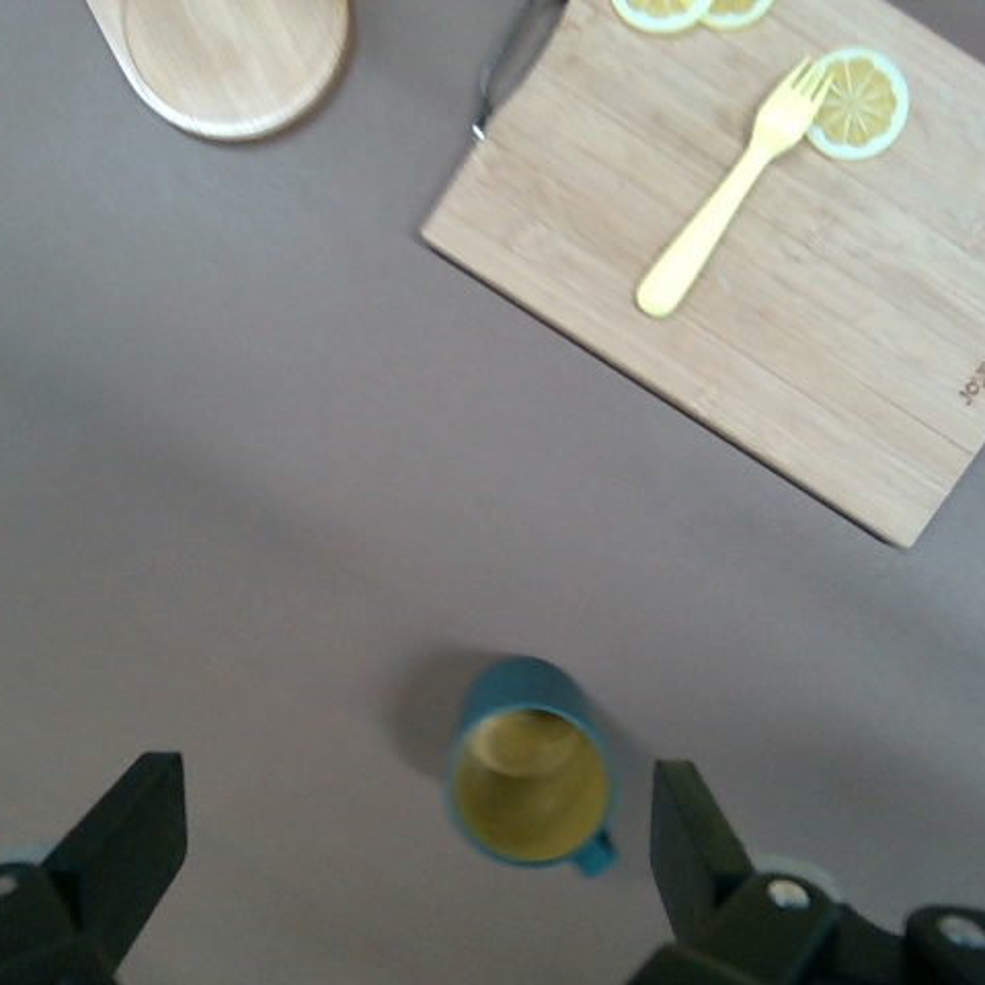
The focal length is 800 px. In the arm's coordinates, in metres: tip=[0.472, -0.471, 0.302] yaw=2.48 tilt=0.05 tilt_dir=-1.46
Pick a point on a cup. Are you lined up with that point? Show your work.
Cup: pixel (530, 778)
Going straight down, the gripper lands at: (471, 578)
Error right in the picture ≈ 0.033 m
Error up in the picture ≈ -0.115 m
Picture right, in the arm's axes = (cos(yaw), sin(yaw)) = (cos(2.48), sin(2.48)) = (-0.789, 0.614)
Picture up, in the arm's axes = (-sin(yaw), cos(yaw)) = (-0.614, -0.789)
Move = error right * picture right + error up * picture up = 0.033 * (-0.789, 0.614) + (-0.115) * (-0.614, -0.789) = (0.045, 0.111) m
New position = tip + move = (0.472, -0.471) + (0.045, 0.111) = (0.517, -0.360) m
Length of the move = sqrt(0.045^2 + 0.111^2) = 0.120 m
Lined up (within 0.02 m)? 0.120 >= 0.02, so no
